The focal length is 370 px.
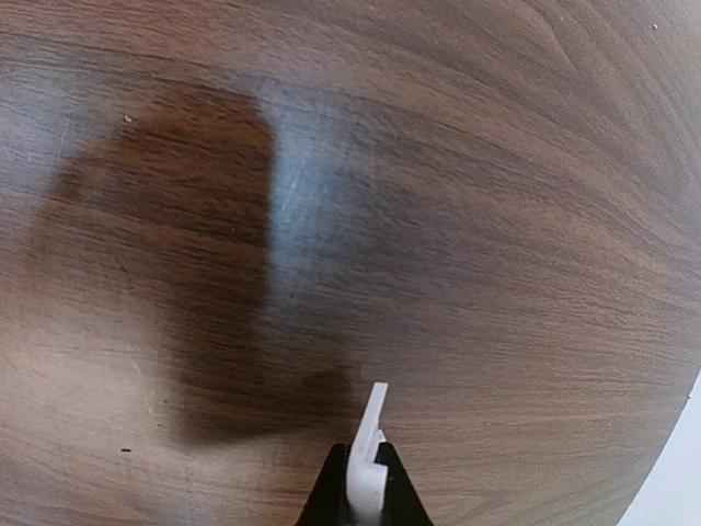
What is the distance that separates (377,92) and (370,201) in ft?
0.095

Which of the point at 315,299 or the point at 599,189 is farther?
the point at 599,189

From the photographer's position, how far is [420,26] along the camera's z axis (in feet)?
0.294

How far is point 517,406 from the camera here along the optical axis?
0.132 metres

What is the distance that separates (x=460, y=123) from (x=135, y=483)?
0.149m

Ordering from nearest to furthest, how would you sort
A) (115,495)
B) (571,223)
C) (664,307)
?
(115,495), (571,223), (664,307)

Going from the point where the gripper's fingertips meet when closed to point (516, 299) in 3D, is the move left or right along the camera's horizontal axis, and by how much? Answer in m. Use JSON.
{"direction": "right", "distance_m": 0.053}

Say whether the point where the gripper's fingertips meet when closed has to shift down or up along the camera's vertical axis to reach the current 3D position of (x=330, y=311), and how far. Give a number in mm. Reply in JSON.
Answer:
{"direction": "up", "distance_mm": 41}

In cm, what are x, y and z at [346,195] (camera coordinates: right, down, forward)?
(-0.2, -1.6, 9.3)

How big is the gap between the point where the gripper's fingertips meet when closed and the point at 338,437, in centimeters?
1.7

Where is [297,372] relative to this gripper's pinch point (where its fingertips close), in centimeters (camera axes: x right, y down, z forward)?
(-1.8, -2.4, 0.6)

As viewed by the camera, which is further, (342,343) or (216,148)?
(342,343)

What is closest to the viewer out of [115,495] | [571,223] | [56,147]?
[56,147]

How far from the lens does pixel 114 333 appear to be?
0.080 m

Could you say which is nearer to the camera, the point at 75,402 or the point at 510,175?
the point at 75,402

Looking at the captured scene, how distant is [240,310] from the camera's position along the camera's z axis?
3.55 inches

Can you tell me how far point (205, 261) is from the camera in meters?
0.085

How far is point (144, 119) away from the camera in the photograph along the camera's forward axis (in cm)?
7.3

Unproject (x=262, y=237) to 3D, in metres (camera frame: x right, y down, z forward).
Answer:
(-0.023, -0.006, 0.088)

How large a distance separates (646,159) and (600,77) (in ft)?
0.166

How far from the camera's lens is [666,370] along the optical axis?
0.620ft

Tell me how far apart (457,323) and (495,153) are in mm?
54

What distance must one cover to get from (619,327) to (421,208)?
130 mm

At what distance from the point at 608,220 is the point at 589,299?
0.034m

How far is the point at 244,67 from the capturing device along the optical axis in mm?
78

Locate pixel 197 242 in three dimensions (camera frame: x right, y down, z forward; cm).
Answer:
(-3.8, -0.4, 8.3)

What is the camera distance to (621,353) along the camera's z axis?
0.155 meters
